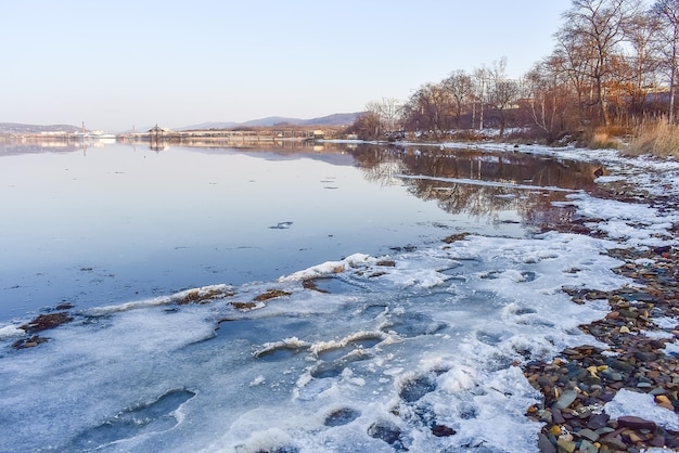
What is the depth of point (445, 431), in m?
2.97
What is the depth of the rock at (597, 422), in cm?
286.7
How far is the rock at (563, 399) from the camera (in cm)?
314.8
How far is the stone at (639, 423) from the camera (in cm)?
276.7
